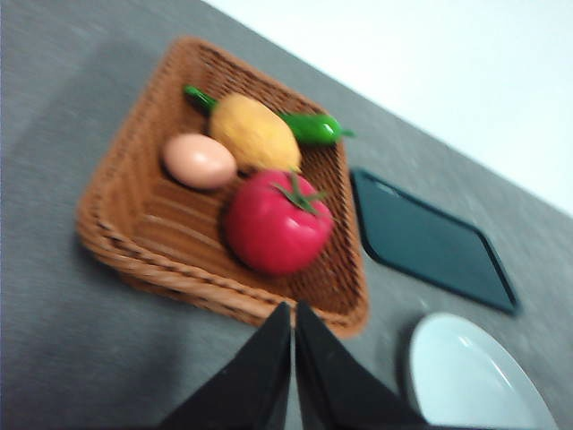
From the viewpoint of this photo, the glossy red tomato @ column 277, row 224 is 10.9 inches away.
Relative to where the gripper currently aims, the pale egg @ column 199, row 159 lies 2.9 inches left and 0.0 inches up.
For the fingers to line up with the green pepper @ column 312, row 127, the hand should shift 0.8 inches right.
The displacement from the fingertips to the orange round fruit @ column 254, row 135 in the end-effector frame is 1.4 inches left, 0.5 inches up and 9.9 inches forward.
In the eye-in-hand camera, the up/down gap between the gripper's aim and the grey-white plate @ column 475, row 375 is 8.6 inches down.
Measured against the claw, the brown wicker basket @ column 125, row 197 lies left.
